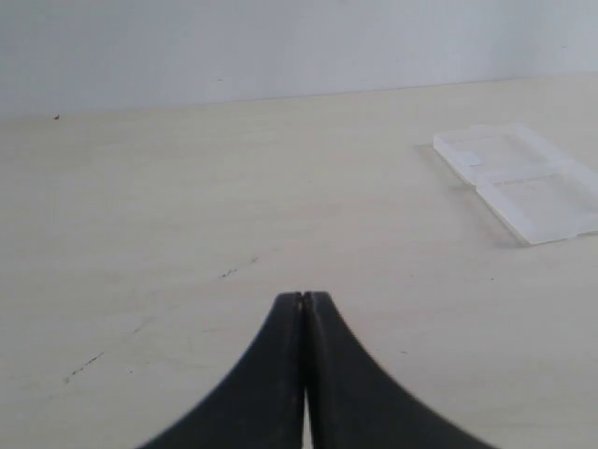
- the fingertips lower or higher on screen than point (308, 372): higher
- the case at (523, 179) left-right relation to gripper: right
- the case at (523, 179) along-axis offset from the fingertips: 35.0 cm
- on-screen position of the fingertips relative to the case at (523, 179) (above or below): below
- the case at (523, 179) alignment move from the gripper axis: right 22.9 cm; down 7.0 cm
